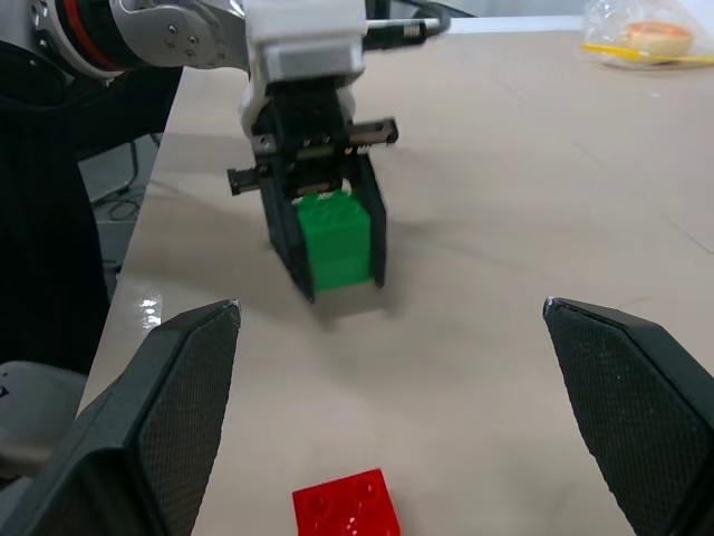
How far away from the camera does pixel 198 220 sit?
0.306 m

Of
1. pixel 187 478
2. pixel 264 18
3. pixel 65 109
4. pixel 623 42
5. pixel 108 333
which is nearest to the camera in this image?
pixel 187 478

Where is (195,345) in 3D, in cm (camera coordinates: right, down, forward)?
(-2.6, 1.3, 7.5)

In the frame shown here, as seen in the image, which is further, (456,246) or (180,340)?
(456,246)

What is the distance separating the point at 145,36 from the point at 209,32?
0.131 ft

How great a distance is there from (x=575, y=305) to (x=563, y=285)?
186 mm

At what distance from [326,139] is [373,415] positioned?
0.136 metres

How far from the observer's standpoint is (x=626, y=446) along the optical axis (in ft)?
0.241

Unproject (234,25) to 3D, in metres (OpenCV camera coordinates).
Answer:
(-0.063, -0.134, 0.241)

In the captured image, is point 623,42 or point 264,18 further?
point 623,42

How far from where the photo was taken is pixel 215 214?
12.34 inches

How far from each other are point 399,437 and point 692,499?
0.130 meters

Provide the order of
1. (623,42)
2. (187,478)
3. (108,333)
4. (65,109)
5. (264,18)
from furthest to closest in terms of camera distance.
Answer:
(623,42) → (65,109) → (108,333) → (264,18) → (187,478)

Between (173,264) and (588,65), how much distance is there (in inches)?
24.19

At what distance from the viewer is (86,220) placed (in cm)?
75.5

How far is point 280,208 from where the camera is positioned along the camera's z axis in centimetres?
22.2

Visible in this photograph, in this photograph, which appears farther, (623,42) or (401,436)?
(623,42)

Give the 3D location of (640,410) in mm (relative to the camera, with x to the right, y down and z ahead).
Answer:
(46, 22, 70)

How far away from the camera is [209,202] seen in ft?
1.069

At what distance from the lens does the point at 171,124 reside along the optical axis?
42.9 centimetres

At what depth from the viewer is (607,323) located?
8.0 cm

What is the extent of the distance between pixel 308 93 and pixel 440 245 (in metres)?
0.125

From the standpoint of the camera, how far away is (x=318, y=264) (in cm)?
22.4
